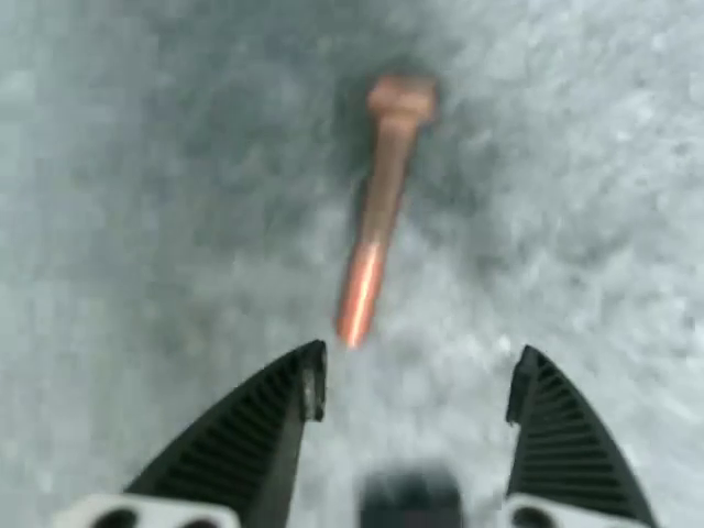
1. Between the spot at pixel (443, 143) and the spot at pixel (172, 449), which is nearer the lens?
the spot at pixel (172, 449)
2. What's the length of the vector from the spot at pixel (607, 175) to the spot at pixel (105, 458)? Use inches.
6.7 inches
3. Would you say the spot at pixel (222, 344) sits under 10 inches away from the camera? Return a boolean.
true
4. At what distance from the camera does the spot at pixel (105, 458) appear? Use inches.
6.3 inches
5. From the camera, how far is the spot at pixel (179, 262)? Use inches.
5.4 inches
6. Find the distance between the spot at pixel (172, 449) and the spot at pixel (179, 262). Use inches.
2.5 inches
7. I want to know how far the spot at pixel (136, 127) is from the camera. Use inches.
5.0 inches
